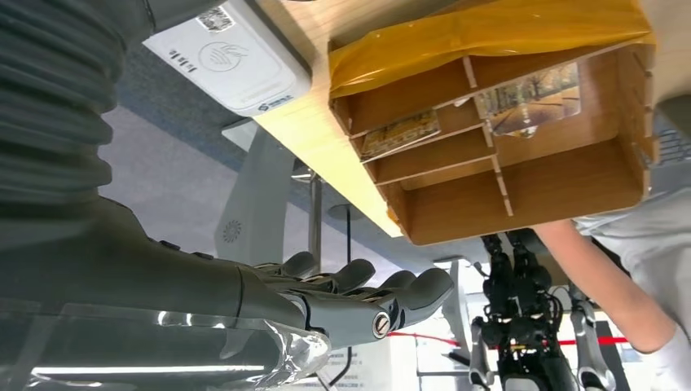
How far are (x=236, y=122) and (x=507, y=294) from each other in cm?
156.7

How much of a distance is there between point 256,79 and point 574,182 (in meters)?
0.284

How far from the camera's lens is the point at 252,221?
1.354m

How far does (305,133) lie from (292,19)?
15.3cm

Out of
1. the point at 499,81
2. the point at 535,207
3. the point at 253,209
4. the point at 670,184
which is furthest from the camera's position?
the point at 253,209

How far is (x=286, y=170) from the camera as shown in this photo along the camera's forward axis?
1.597 m

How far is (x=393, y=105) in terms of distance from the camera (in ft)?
0.917

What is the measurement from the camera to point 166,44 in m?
0.266

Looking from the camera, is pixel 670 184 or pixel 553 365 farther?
pixel 553 365

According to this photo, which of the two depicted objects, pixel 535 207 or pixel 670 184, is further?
pixel 670 184

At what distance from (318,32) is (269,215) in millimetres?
1200

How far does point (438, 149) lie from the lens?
300 mm

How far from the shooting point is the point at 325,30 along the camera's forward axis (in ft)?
0.955

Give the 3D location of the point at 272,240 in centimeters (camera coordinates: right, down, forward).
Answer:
(-28.6, 18.4, 141.5)

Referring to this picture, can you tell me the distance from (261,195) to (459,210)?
1.162m

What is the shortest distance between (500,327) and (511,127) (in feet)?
5.816

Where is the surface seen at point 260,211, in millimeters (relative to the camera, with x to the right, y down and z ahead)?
(-329, 69, 1398)

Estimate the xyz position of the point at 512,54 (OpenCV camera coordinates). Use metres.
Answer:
(0.112, -0.093, 0.242)

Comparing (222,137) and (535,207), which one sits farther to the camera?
(222,137)

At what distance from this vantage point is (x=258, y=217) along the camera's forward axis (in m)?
1.385

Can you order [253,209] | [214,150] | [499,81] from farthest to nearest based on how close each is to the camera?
[214,150]
[253,209]
[499,81]

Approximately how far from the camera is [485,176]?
0.352m

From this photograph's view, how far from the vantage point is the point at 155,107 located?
1502 mm
